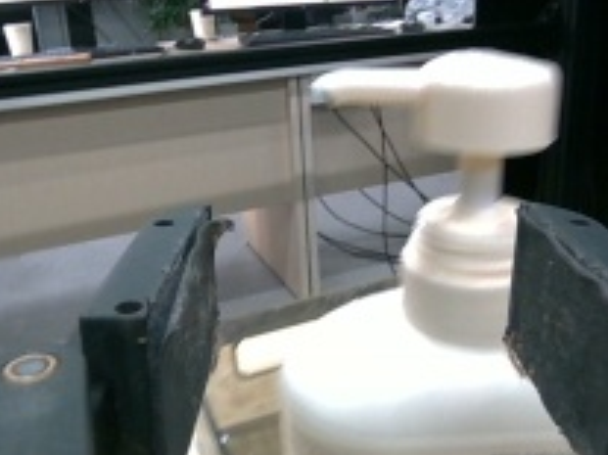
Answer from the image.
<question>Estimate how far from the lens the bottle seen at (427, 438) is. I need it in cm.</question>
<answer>about 15.0 centimetres</answer>
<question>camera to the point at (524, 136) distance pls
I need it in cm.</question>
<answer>about 13.7 centimetres</answer>
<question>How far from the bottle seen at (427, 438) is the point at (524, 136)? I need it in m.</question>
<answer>about 0.073 metres</answer>
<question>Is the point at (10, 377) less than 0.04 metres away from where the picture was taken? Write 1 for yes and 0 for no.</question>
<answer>0</answer>
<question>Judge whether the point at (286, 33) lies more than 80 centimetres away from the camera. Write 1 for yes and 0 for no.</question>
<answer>1</answer>
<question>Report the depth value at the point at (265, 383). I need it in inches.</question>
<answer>about 17.2 inches</answer>
